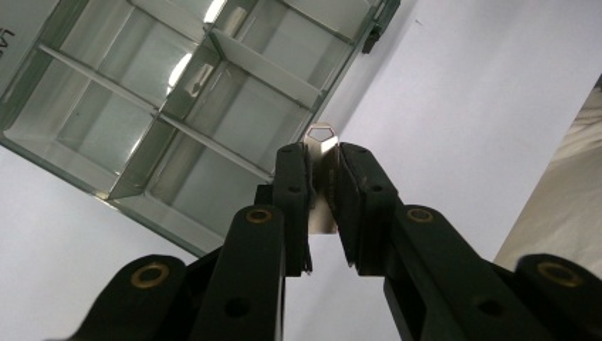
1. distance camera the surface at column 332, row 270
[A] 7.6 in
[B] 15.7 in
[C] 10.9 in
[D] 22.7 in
A
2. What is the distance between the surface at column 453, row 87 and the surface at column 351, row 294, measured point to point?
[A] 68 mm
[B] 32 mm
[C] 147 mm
C
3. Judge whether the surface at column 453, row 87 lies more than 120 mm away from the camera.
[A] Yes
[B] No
A
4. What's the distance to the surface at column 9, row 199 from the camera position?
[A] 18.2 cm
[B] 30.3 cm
A
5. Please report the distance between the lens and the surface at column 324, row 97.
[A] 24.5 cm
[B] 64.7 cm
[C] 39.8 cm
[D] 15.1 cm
D
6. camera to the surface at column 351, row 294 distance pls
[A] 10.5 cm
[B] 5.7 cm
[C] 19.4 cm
C
